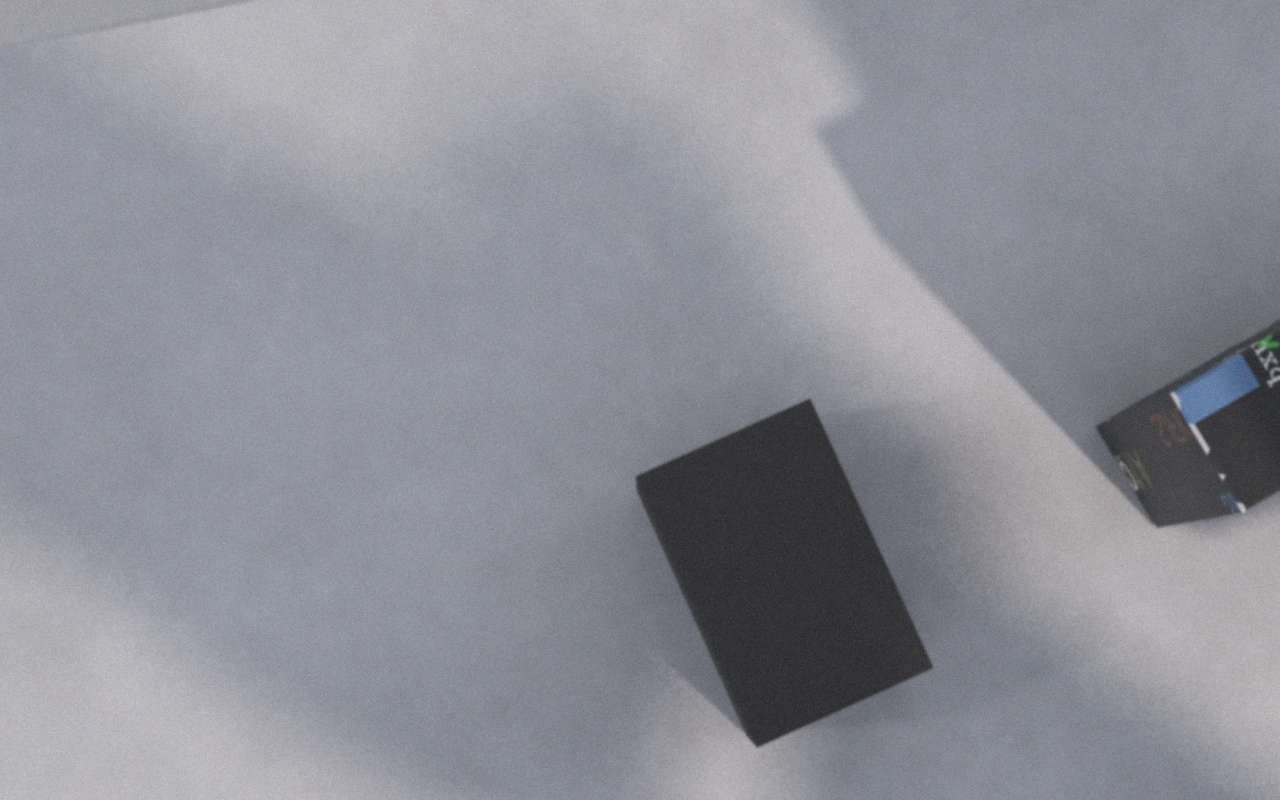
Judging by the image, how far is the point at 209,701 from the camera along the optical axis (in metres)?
0.503

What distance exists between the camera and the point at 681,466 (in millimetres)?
456

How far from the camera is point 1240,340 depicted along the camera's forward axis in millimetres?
511

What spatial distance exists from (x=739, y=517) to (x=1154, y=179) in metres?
0.141

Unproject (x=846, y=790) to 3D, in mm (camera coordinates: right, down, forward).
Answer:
(48, 91, 500)

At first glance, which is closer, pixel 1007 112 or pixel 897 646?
pixel 897 646

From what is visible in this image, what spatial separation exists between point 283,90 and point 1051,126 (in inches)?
7.27

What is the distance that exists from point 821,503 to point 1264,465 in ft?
0.297

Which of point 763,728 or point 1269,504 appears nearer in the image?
point 763,728

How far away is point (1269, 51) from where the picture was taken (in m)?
0.518

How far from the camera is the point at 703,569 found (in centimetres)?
45.4

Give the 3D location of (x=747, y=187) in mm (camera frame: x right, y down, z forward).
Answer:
(26, -51, 515)

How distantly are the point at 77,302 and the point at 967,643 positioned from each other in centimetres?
22.5

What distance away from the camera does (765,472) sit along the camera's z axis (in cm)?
45.6

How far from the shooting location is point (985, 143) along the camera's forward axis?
1.692ft

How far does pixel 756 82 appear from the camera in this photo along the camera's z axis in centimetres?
51.7

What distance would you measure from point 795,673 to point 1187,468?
93 mm

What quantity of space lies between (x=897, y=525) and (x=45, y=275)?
211mm

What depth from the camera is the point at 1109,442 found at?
503 millimetres

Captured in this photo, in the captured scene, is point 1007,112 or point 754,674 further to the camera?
point 1007,112

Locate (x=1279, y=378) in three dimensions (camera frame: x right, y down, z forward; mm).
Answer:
(129, -4, 434)
